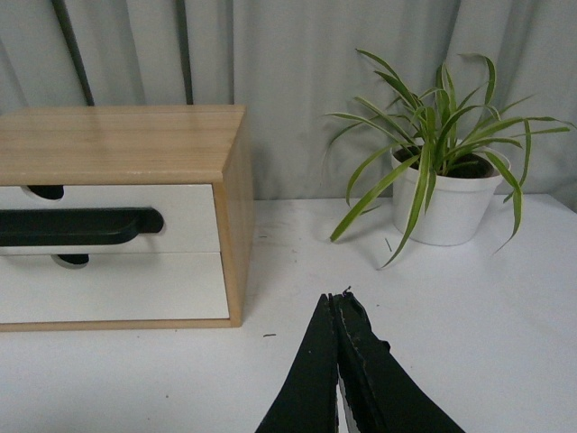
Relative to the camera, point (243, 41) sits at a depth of 53.5 centimeters.
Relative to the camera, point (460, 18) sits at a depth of 52.2 centimeters.
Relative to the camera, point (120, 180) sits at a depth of 32.6 centimeters.
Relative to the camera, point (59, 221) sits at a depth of 33.0 centimeters.
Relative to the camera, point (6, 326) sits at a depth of 41.8 centimeters.
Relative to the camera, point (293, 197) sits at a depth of 69.5 centimeters.
